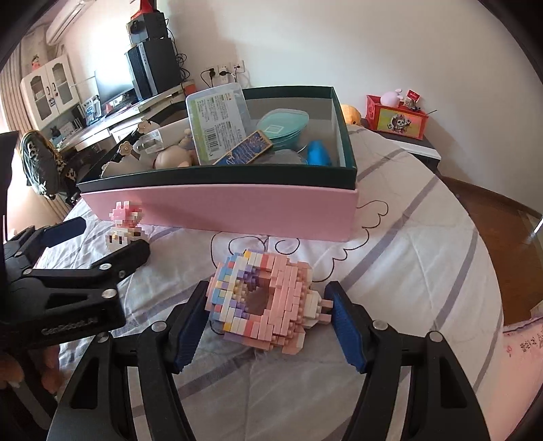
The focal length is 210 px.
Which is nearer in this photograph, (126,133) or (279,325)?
(279,325)

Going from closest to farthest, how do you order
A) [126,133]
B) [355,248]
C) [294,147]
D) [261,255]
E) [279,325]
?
1. [279,325]
2. [261,255]
3. [355,248]
4. [294,147]
5. [126,133]

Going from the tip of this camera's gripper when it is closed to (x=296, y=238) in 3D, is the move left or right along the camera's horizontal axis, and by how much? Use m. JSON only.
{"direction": "right", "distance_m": 0.019}

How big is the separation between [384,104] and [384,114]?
6.9 centimetres

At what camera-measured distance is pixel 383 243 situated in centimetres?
13.3

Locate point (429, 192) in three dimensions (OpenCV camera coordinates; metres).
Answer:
(0.159, -0.040, 0.158)

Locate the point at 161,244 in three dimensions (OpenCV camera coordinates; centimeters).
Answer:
(-9.0, 1.0, 16.1)

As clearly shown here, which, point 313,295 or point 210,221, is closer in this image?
point 313,295

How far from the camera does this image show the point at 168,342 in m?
0.066

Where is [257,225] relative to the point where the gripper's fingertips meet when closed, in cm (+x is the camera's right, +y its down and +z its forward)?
(-0.8, -4.1, 1.6)

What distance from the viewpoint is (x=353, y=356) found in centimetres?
6.6

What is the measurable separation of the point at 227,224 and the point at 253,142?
0.076 metres

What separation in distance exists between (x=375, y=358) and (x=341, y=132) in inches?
6.34

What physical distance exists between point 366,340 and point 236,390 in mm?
73

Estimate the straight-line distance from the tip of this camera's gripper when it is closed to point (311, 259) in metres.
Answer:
0.034

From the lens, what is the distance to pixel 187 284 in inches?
5.29

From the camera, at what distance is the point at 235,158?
0.168m

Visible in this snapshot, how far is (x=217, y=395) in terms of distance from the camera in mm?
86

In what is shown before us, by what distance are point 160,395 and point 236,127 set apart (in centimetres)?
20.3

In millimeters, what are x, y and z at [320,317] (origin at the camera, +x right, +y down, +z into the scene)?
(27, 44, 98)

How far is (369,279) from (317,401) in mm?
79

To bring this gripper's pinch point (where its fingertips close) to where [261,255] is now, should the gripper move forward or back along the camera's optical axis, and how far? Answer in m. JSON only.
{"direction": "back", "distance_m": 0.021}

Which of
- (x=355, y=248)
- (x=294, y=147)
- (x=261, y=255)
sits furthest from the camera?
(x=294, y=147)

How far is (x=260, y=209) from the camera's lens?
0.132 meters

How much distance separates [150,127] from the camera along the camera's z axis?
0.630 ft

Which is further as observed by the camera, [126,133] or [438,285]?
[126,133]

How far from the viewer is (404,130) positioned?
0.852m
